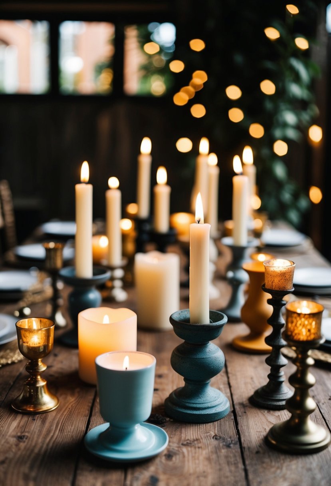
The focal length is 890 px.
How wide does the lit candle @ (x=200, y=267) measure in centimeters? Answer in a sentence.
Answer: I'd estimate 2.1 cm.
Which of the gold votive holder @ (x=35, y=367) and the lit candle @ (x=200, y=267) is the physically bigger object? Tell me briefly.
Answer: In real life, the lit candle.
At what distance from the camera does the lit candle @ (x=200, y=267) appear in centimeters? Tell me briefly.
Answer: Maybe 99.8 cm.
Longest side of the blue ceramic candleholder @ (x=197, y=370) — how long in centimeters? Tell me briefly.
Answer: Best guess, 12.9 cm.
